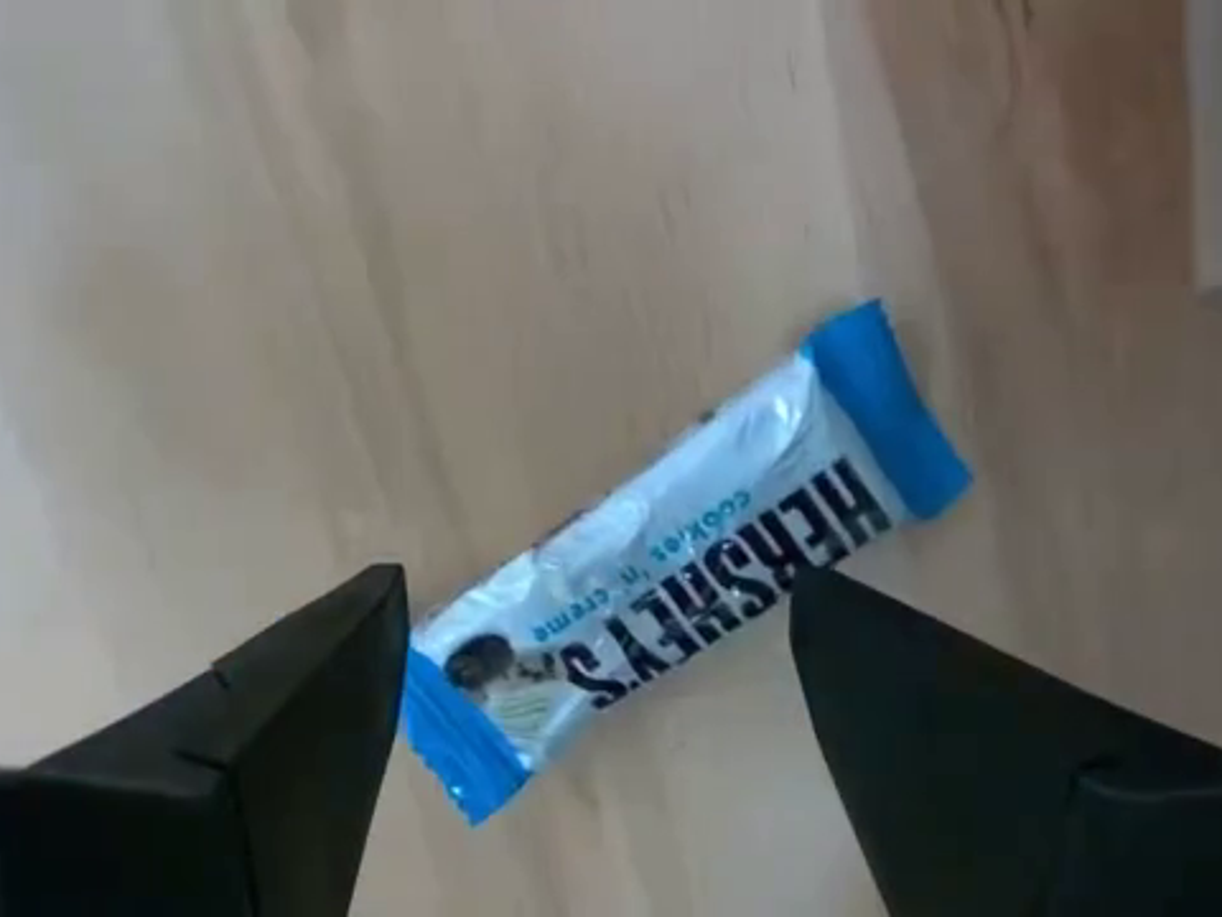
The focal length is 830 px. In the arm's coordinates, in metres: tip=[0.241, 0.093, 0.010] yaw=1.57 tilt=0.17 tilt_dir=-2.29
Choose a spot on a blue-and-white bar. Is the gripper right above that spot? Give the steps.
Blue-and-white bar: pixel (686, 559)
Going straight down, the gripper lands at: (614, 576)
Offset right in the image ≈ 0.010 m
Offset up in the image ≈ 0.002 m
Image right, in the arm's axes = (cos(yaw), sin(yaw)) = (cos(1.57), sin(1.57)) = (0.001, 1.000)
Image up, in the arm's axes = (-sin(yaw), cos(yaw)) = (-1.000, 0.001)
Move = offset right × image right + offset up × image up = 0.010 × (0.001, 1.000) + 0.002 × (-1.000, 0.001) = (-0.002, 0.010) m
Target = tip + move = (0.241, 0.093) + (-0.002, 0.010) = (0.239, 0.103) m
Length of the move = √((-0.002)² + 0.010²) = 0.010 m
Lined up (within 0.02 m)? 0.010 < 0.02, so yes
